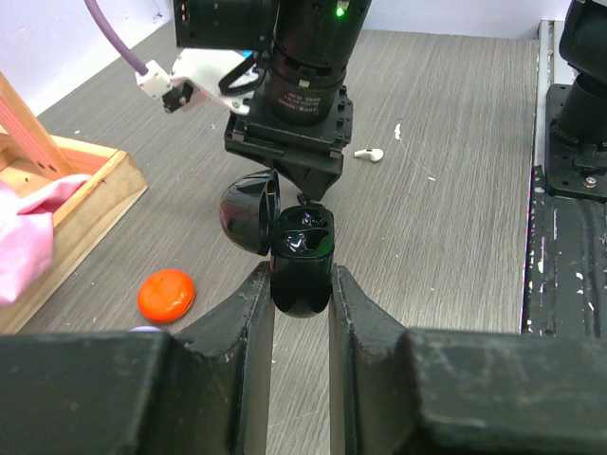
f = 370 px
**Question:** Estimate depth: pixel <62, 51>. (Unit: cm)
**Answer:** Somewhere near 62 centimeters.

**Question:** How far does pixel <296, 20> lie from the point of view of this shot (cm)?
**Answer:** The depth is 22 centimeters.

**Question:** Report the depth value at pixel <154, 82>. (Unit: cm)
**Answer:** It's about 27 centimeters away.

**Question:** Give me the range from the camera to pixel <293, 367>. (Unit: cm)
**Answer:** About 29 centimeters.

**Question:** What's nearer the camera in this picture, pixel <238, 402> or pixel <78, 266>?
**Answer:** Pixel <238, 402> is closer to the camera.

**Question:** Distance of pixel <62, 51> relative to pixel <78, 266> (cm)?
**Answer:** About 46 centimeters.

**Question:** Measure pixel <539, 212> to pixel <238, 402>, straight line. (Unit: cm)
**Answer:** Estimated: 38 centimeters.

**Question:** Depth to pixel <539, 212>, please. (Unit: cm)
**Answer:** I'd estimate 36 centimeters.

